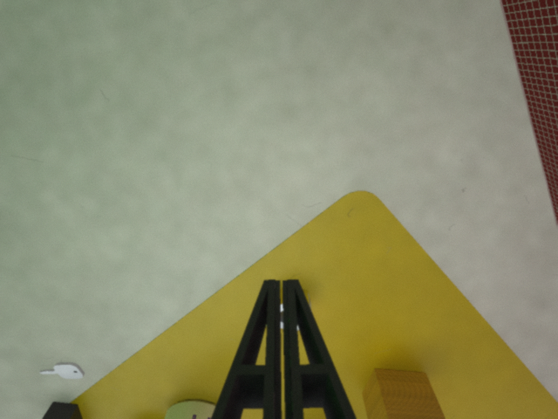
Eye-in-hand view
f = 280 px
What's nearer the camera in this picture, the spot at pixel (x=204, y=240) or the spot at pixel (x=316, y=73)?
Should be the spot at pixel (x=316, y=73).

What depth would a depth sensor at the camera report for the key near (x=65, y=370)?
30 centimeters.

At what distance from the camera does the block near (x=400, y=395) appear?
The block near (x=400, y=395) sits about 27 centimeters away.

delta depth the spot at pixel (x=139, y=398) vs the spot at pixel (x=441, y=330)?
About 7 centimeters further away.

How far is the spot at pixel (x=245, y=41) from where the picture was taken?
About 15 centimeters from the camera.

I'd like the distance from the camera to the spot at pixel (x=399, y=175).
Approximately 18 centimeters.

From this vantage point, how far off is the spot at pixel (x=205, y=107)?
It's about 16 centimeters away.

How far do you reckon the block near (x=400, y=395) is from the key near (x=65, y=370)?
It's about 34 centimeters.

